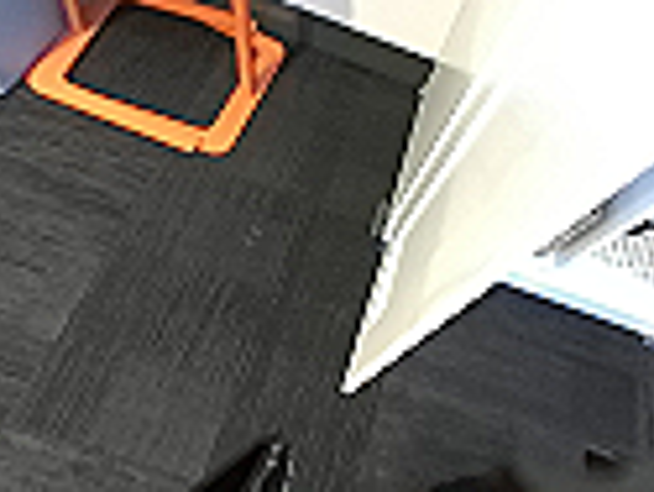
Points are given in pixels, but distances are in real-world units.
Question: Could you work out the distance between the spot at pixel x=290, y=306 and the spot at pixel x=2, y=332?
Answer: 52.4 cm

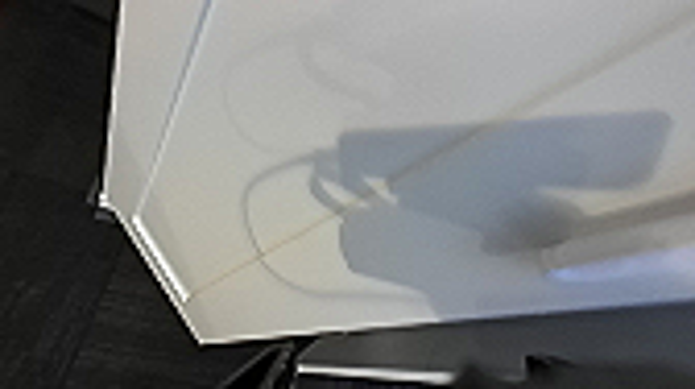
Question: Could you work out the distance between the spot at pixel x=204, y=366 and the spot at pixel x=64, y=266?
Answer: 37.7 cm

